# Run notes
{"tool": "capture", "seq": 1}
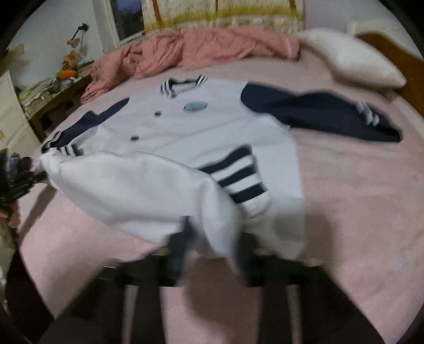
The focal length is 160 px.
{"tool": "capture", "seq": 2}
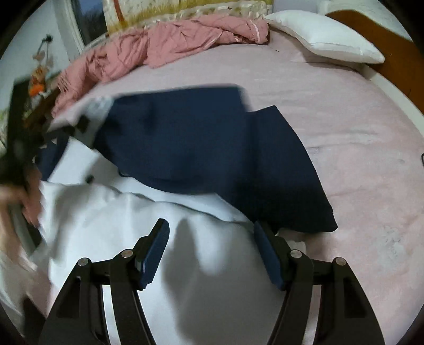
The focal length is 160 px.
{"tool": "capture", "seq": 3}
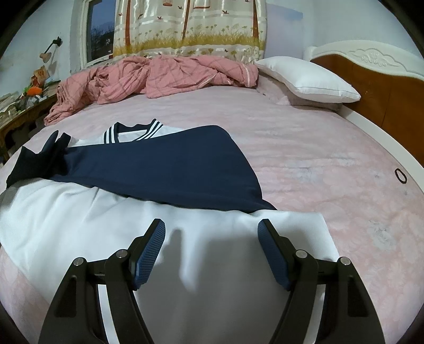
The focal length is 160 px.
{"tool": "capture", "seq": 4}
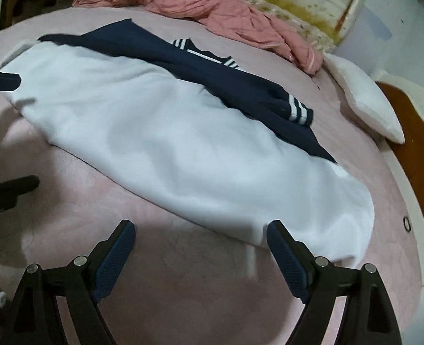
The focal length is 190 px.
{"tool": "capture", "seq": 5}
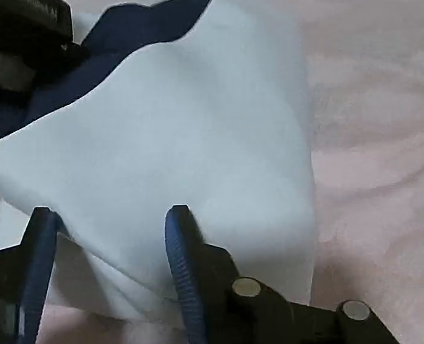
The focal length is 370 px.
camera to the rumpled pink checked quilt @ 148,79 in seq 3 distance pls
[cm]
83.7 centimetres
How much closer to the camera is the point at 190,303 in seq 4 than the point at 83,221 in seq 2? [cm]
8.3 centimetres
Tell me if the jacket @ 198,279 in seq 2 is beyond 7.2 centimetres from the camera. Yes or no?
yes
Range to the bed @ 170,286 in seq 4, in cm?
10.3 centimetres
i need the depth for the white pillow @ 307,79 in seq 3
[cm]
50.9 centimetres
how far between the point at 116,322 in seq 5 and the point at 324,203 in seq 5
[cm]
11.3 centimetres
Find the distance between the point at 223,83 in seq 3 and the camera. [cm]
93.4 centimetres
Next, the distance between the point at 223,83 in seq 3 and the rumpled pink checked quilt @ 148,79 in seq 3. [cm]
48.1 centimetres
